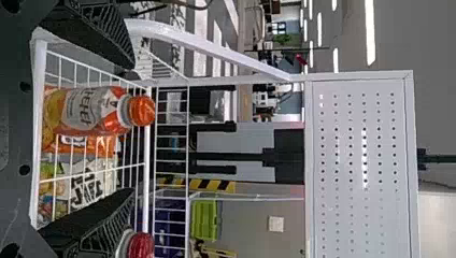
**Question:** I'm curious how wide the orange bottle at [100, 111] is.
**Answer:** 5.7 centimeters, roughly.

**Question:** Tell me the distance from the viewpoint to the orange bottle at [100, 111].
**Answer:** 27.0 centimeters or so.

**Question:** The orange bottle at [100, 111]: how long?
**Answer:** It comes to about 13.7 centimeters.

